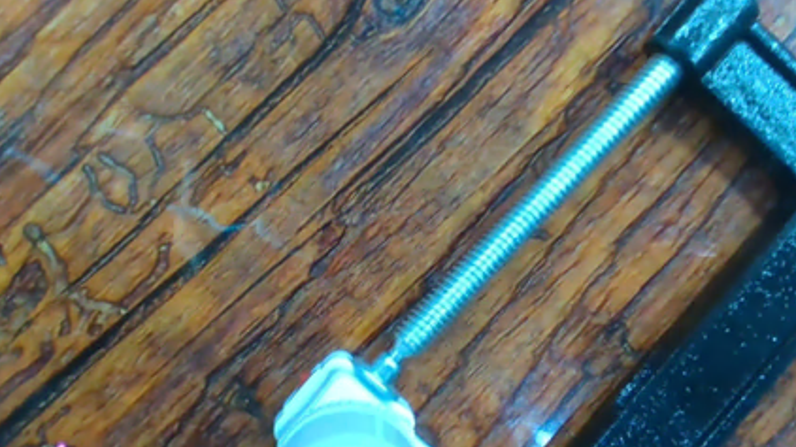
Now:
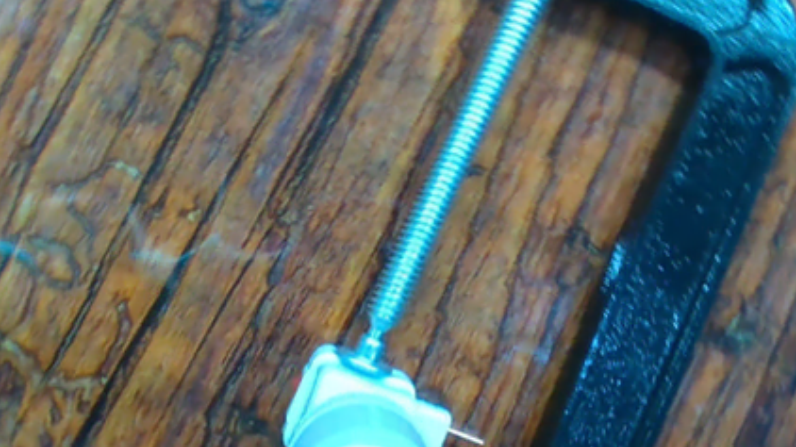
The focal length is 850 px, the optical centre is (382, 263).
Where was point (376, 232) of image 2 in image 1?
[427, 261]
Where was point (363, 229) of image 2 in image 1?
[416, 253]
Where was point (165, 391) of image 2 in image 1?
[176, 341]
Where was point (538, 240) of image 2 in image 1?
[578, 321]
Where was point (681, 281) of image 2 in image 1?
[703, 409]
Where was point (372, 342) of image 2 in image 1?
[390, 362]
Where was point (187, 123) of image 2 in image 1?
[285, 97]
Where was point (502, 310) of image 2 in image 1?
[521, 376]
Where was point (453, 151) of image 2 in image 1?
[528, 209]
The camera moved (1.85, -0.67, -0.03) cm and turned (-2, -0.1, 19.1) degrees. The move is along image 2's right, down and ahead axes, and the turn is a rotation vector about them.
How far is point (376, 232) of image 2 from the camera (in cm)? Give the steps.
Match in image 1: (427, 261)
Lens distortion: small
With the camera's turn undone = (427, 261) rotated by (2, 0.1, -19.1) degrees = (420, 217)
Parallax in x = 420 - 376 = 44 px
Pixels from centre = 420 - 382 = 38 px
Depth = (focal length * move right - pixels from centre * move ahead) / parallax = (850 * 1.85 - 38 * (-0.03)) / 44 = (1572.5 - (-1.14)) / 44 = 1573.64 / 44 = 35.8 cm
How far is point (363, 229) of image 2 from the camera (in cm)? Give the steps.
Match in image 1: (416, 253)
Lens distortion: small
With the camera's turn undone = (416, 253) rotated by (2, 0.1, -19.1) degrees = (407, 213)
Parallax in x = 407 - 363 = 44 px
Pixels from centre = 407 - 382 = 25 px
Depth = (focal length * move right - pixels from centre * move ahead) / parallax = (850 * 1.85 - 25 * (-0.03)) / 44 = (1572.5 - (-0.75)) / 44 = 1573.25 / 44 = 35.8 cm
